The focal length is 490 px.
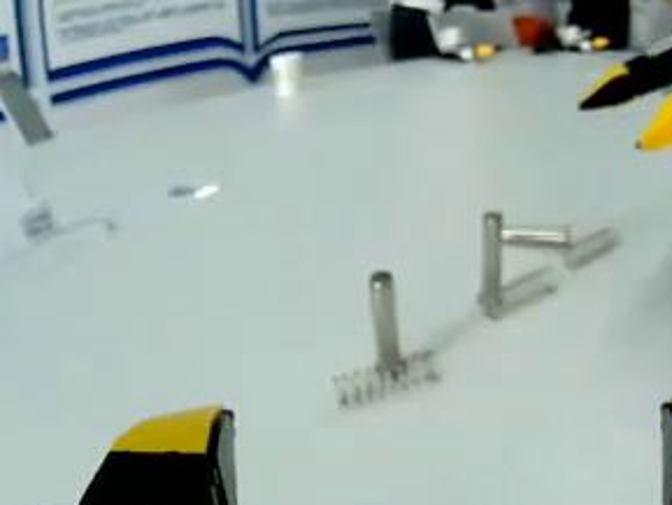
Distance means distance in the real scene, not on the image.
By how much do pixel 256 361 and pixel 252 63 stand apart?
2.24 m

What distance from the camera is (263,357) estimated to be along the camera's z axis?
27.3cm

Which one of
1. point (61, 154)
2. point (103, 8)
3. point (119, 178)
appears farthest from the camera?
point (103, 8)

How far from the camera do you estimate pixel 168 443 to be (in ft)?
0.31

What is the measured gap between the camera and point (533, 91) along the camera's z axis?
2.748 ft

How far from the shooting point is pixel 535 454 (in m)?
0.19

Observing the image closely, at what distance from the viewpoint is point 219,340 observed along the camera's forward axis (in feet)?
0.95

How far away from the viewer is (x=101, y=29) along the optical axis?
5.862 ft

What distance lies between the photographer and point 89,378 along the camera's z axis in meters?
0.27

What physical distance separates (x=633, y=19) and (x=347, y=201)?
2.23 meters

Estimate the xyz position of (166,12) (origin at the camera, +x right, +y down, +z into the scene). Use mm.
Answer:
(-802, -1010, 1917)

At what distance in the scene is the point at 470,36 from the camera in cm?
134.6

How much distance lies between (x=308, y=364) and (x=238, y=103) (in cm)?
81.4

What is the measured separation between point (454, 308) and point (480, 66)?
3.423ft

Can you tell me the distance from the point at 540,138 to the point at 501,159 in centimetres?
10.1

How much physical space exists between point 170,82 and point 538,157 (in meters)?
1.96

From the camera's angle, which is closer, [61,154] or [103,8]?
[61,154]

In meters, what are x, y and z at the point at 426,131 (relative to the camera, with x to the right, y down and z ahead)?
(0.121, -0.163, 0.644)

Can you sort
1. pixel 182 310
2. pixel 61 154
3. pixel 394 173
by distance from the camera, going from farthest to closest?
pixel 61 154, pixel 394 173, pixel 182 310

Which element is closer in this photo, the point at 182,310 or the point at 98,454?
the point at 98,454

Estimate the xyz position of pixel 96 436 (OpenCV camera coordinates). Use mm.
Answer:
(-128, 98, 224)

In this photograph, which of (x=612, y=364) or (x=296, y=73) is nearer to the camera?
(x=612, y=364)

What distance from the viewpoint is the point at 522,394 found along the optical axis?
8.66 inches
